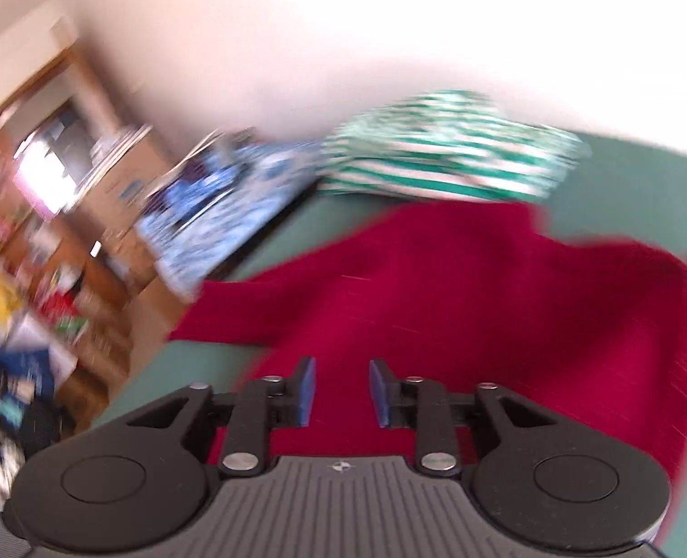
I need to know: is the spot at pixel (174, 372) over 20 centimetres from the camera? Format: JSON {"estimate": true}
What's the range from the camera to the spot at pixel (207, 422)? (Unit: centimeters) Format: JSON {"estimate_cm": 7.8}
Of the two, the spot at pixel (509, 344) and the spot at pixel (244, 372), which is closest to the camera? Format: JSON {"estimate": "spot at pixel (509, 344)"}
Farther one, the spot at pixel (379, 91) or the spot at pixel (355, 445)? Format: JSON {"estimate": "spot at pixel (379, 91)"}
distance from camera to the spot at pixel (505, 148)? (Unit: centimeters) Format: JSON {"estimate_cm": 30.9}
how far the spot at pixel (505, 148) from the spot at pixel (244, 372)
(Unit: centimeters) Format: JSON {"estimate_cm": 36.7}
